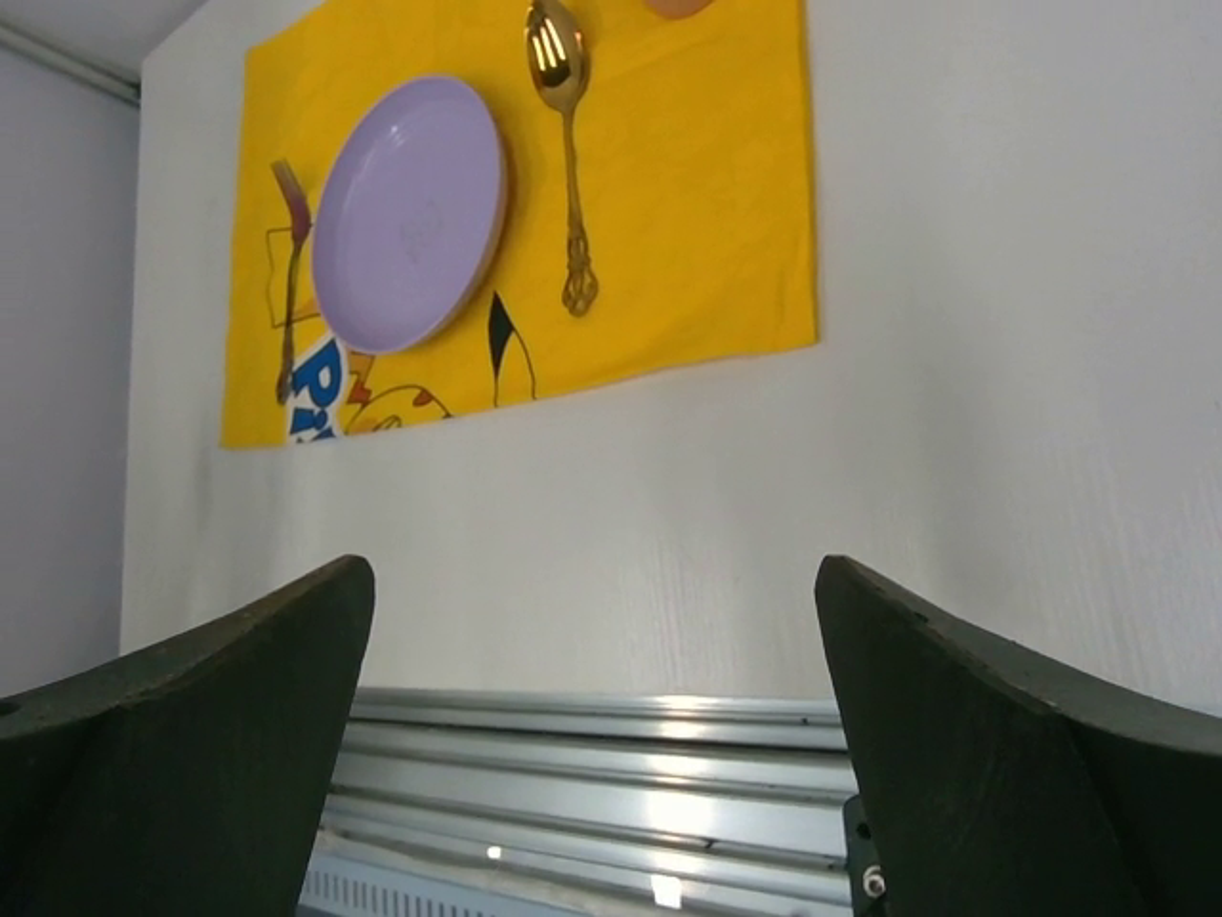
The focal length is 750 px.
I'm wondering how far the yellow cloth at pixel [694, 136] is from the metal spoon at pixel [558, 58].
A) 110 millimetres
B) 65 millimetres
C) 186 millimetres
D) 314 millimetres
A
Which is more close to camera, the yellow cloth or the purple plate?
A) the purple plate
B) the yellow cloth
B
